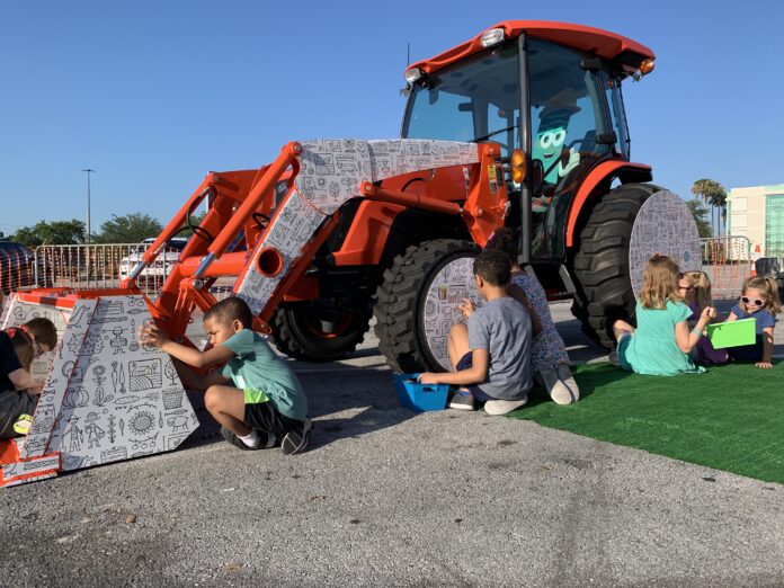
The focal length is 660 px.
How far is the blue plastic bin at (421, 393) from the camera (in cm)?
430.1
